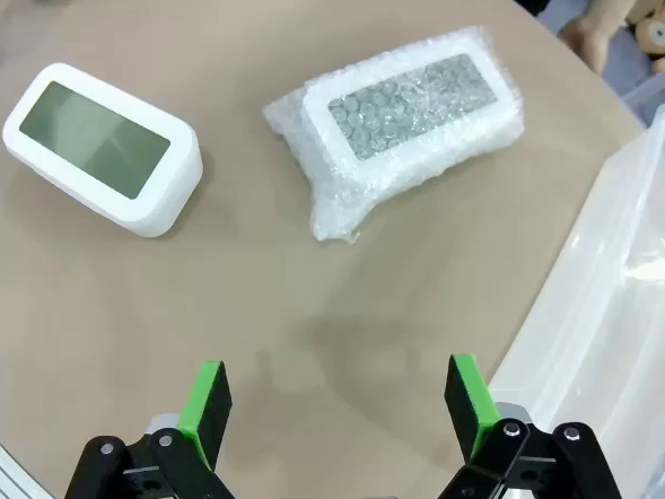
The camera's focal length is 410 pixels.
Of the two, point (437, 273) and point (516, 480), the farther is point (437, 273).
The distance between the lens and point (114, 377) is 9.3 inches.
The picture puts point (168, 386) at a depth of 9.5 inches.
Point (151, 339) sits 9.6 inches from the camera.
